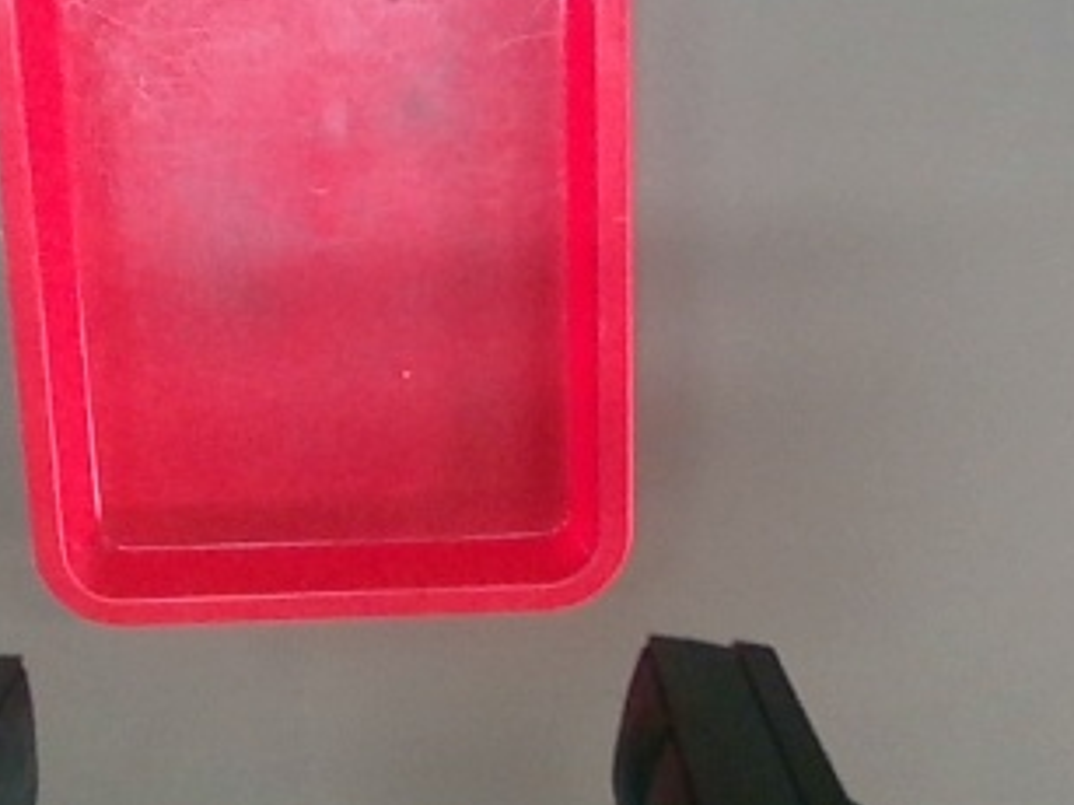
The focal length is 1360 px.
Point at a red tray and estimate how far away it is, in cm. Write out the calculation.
Pixel: (313, 85)
Endpoints: (8, 243), (627, 222)
Apparent size = √((627 − 8)² + (243 − 222)²) = 619 px
Physical size ≈ 26.3 cm
Depth = focal length × physical size / apparent size = 1360 × 26.3 / 619 = 57.8 cm
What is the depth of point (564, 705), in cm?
64.4
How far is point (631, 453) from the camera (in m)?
0.593
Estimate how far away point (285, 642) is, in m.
0.637
